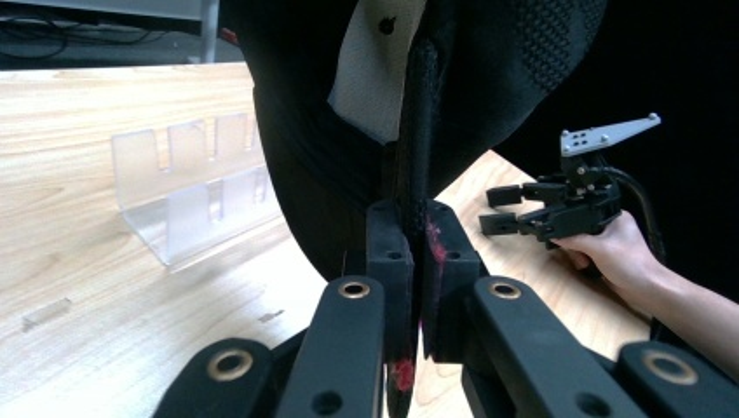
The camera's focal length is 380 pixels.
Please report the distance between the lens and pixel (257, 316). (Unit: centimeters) 25.6 centimeters
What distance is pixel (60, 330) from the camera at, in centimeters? 20.9 centimeters
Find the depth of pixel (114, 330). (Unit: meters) 0.219 meters
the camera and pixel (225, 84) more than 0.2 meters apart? yes
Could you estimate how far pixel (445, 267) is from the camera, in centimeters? 7.7 centimeters
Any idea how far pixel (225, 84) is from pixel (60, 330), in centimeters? 34.9 centimeters
